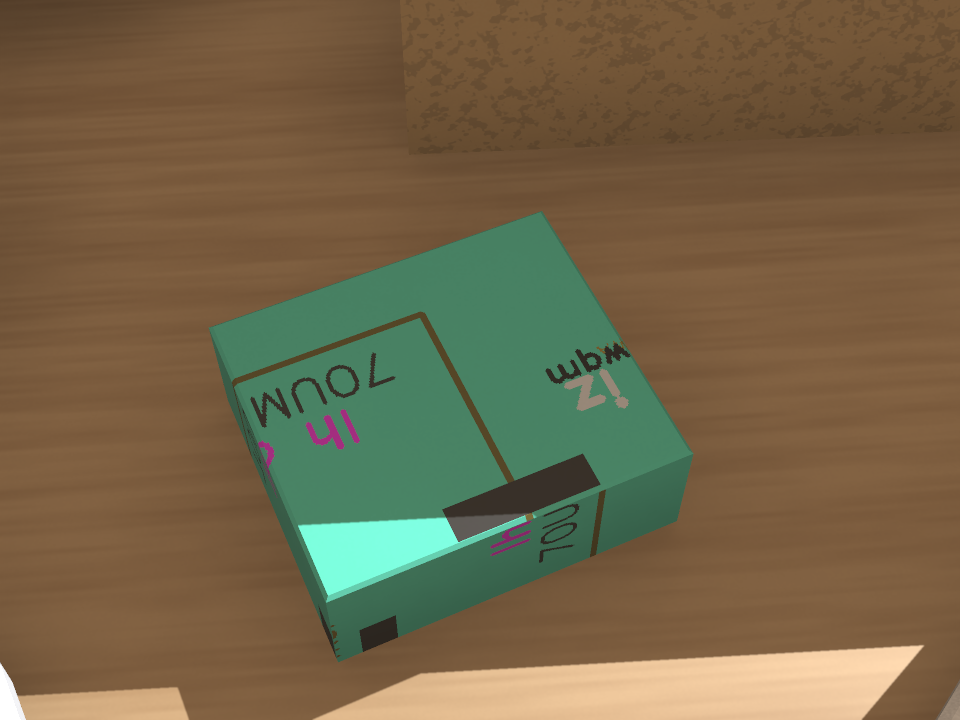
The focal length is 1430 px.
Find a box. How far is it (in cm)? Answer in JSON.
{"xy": [448, 430], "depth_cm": 28.2}
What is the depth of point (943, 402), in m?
0.322
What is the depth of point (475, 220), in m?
0.352
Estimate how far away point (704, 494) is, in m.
0.308
